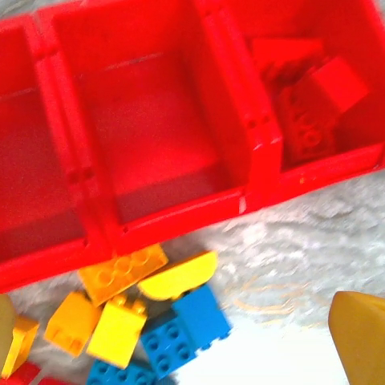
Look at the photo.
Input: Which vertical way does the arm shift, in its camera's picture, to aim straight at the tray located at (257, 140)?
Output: Should be up.
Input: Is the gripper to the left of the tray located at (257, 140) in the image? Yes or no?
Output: yes
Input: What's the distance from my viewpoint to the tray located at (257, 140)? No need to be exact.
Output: The camera is 21 cm from the tray located at (257, 140).
